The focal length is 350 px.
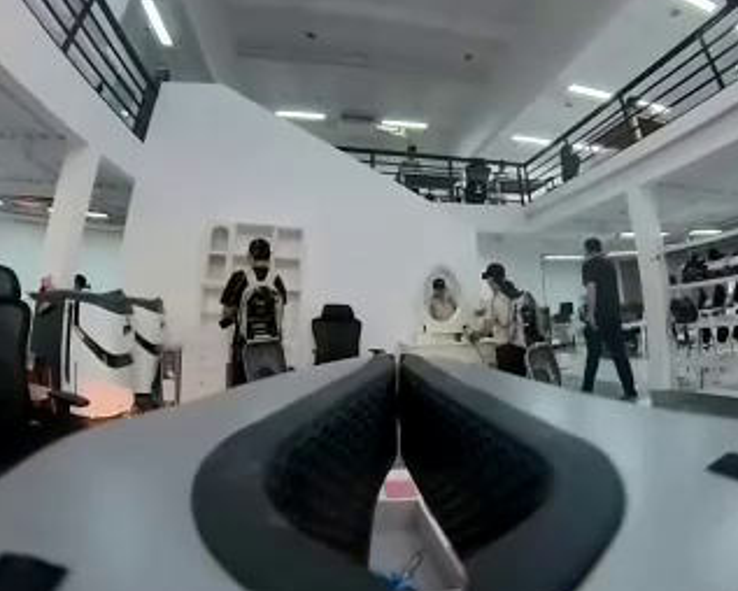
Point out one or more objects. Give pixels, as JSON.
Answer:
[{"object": "scissors", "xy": [399, 580]}]

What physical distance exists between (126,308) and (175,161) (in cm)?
188.6

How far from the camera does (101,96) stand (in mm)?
2492

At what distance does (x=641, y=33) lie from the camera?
12.207ft

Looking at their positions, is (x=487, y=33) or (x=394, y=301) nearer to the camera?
(x=394, y=301)

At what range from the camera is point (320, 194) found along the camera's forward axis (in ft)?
11.99

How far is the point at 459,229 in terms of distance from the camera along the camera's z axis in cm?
395.5

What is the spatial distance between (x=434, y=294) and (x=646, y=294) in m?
2.36

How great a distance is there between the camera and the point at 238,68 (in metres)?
6.05

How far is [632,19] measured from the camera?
3472 millimetres

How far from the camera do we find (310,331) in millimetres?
3575

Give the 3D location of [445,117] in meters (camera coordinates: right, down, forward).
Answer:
(1.885, -4.262, 7.663)

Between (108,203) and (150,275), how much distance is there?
2.57m

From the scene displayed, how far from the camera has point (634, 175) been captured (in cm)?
327.1

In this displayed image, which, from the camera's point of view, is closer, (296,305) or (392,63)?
(296,305)

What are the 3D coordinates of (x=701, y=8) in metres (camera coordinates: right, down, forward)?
(5.332, -4.038, 2.892)

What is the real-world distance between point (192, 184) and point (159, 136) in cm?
80.4

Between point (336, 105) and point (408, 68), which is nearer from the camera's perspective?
point (408, 68)
